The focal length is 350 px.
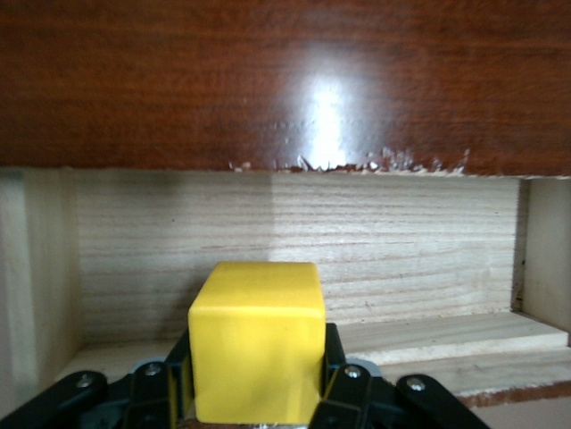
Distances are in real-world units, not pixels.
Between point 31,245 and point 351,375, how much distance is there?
0.143 meters

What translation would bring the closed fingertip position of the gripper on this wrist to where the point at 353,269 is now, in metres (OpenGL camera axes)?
(0.055, 0.024, -0.070)

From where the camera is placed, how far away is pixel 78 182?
0.646 ft

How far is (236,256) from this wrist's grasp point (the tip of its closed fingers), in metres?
0.067

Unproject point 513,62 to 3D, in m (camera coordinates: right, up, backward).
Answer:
(0.098, 0.066, -0.148)

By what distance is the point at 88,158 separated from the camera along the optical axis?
0.118 m

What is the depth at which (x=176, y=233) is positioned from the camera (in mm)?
210

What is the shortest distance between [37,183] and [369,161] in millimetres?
146

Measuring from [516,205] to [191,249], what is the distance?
235mm

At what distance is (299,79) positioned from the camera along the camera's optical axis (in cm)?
13.0

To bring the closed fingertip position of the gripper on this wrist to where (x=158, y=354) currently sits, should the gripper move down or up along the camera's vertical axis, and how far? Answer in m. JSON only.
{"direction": "down", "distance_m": 0.020}

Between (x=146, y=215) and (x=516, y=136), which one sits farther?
(x=146, y=215)

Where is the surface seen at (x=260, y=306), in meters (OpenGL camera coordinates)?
(-0.010, -0.033, -0.126)

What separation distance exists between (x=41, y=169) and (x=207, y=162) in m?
0.058

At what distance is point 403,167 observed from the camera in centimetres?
14.0

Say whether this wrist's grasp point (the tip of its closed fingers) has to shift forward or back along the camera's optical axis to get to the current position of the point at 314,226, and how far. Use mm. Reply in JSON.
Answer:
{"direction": "forward", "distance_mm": 63}

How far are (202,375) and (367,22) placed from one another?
0.489 feet

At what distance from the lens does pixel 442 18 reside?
14.1 cm

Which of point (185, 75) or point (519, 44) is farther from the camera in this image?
point (519, 44)

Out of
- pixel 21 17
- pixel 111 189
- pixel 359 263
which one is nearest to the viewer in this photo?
pixel 21 17

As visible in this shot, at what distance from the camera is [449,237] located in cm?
24.7

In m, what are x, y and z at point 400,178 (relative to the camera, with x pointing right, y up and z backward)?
(0.077, 0.026, -0.237)

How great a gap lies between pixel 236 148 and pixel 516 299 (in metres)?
0.250

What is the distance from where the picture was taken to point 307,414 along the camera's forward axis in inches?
5.18

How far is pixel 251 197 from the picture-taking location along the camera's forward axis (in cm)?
21.8

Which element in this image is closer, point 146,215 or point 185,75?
point 185,75

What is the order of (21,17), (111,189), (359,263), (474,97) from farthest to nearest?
1. (359,263)
2. (111,189)
3. (474,97)
4. (21,17)
